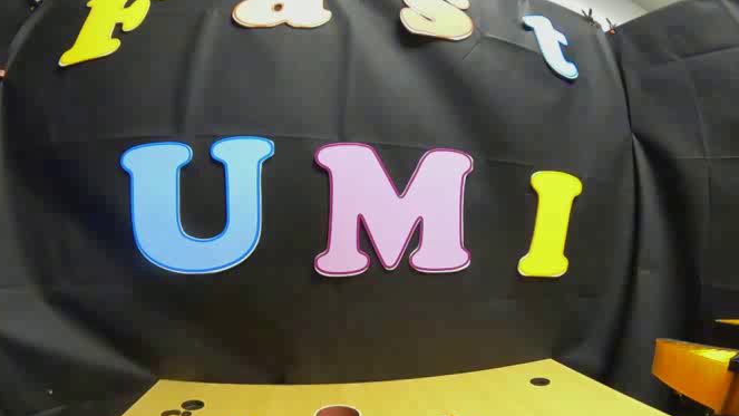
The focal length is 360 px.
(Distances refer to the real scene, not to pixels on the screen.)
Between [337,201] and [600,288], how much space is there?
78.1cm

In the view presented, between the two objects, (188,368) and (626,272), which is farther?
(626,272)

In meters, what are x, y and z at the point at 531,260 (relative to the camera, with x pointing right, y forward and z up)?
(0.399, 0.807, -0.131)

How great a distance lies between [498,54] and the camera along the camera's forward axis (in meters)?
0.828

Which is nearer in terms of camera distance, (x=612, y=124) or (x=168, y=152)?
(x=168, y=152)

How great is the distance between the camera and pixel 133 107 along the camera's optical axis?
63.8 centimetres

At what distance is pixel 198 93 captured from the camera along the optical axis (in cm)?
67.0

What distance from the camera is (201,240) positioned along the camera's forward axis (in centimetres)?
65.8

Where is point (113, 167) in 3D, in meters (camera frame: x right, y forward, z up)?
(-0.540, 0.623, 0.125)

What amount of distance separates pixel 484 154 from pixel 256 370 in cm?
76.5

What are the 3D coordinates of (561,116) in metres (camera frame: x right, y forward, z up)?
(0.511, 0.840, 0.299)

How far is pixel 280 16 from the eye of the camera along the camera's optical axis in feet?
2.348

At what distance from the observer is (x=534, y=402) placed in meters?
0.616

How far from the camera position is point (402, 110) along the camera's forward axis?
29.75 inches

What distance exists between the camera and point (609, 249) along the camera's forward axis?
85.5 centimetres

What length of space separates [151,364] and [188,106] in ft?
2.168

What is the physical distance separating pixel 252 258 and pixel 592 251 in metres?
0.870

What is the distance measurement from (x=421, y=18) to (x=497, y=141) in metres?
0.402

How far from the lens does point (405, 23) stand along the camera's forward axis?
0.778 metres

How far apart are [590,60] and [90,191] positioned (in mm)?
1430

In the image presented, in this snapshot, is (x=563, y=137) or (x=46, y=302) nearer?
(x=46, y=302)
